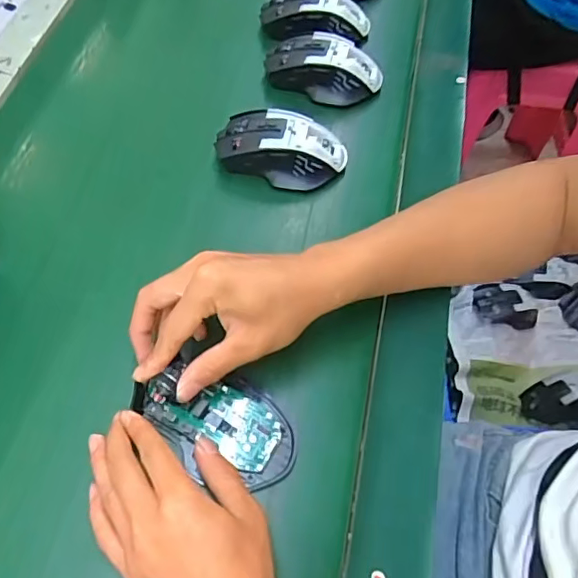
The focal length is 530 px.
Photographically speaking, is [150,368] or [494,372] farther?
[494,372]

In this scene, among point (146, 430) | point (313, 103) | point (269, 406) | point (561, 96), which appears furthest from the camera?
point (561, 96)

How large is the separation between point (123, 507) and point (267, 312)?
0.472 feet

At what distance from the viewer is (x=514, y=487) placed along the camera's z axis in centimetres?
49.0

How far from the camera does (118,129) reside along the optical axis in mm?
1164

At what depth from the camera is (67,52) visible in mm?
1001

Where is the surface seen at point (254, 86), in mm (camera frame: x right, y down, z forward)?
(-80, -452, 1194)

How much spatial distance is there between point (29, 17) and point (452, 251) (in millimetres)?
536

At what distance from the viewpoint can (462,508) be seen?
0.50 meters

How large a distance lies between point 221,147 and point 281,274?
0.619 feet

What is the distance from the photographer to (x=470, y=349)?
823mm

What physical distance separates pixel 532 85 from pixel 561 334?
0.50 metres

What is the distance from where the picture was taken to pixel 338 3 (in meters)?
0.58

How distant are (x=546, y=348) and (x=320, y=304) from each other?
2.009ft

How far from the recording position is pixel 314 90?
0.53 meters

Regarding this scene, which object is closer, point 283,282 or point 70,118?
point 283,282

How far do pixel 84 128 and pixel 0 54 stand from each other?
0.61 m

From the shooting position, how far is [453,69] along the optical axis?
0.58m

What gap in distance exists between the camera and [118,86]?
1100mm

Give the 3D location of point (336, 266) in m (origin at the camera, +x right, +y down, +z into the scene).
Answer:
(0.030, -0.015, 0.356)

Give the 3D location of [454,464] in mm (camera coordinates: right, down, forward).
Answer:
(155, 167, 527)

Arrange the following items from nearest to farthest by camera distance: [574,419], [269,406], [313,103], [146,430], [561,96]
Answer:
[146,430], [269,406], [313,103], [574,419], [561,96]

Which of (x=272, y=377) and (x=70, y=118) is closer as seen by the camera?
(x=272, y=377)
